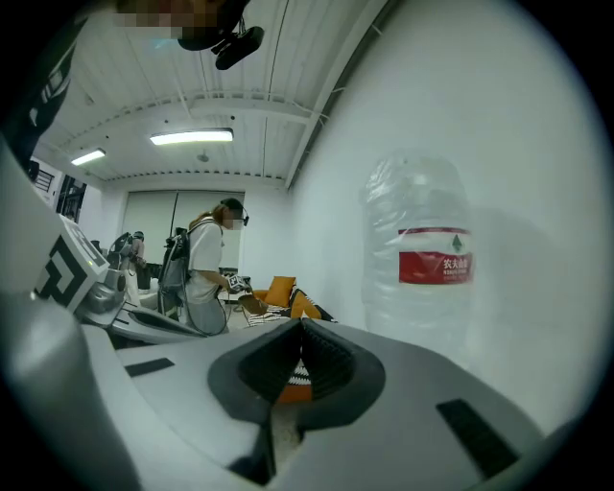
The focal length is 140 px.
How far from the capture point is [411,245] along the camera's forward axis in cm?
22.3

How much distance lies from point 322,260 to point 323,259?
0.029 m

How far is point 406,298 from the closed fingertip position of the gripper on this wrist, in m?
0.227

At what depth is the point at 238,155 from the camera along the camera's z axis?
2.260 meters

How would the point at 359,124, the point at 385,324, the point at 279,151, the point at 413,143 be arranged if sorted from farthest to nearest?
the point at 279,151 > the point at 359,124 > the point at 413,143 > the point at 385,324

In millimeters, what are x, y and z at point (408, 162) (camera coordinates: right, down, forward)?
(210, -173, 233)

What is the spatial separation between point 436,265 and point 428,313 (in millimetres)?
86

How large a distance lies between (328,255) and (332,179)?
70.0 centimetres

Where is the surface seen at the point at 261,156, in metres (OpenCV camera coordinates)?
(-0.801, -1.653, 2.335)

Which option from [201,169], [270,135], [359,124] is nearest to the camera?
[359,124]

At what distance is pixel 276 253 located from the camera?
300.7 centimetres

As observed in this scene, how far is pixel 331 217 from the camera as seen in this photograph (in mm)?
1238

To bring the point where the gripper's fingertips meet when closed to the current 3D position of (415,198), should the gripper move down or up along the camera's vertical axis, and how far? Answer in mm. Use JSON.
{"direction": "up", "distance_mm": 145}

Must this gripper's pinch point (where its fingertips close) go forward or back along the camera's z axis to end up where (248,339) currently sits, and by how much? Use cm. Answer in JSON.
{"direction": "back", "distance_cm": 3.7}

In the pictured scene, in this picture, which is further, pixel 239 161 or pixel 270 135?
pixel 239 161

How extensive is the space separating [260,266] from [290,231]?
96.1 cm

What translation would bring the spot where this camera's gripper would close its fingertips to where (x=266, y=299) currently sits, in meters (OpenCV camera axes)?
(-0.584, 0.745, 1.975)

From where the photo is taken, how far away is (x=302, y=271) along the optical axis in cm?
197.0

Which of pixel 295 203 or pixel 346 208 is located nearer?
pixel 346 208

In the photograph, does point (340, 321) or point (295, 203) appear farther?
point (295, 203)

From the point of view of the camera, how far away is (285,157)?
237.8cm

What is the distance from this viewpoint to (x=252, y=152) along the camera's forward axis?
220.9 cm

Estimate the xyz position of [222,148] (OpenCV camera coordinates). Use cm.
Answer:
(-142.8, -170.3, 199.9)

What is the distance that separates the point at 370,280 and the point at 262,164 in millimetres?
3010

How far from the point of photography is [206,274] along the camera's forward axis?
0.839 meters

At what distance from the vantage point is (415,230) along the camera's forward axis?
0.219m

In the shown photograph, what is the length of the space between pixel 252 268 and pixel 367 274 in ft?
9.490
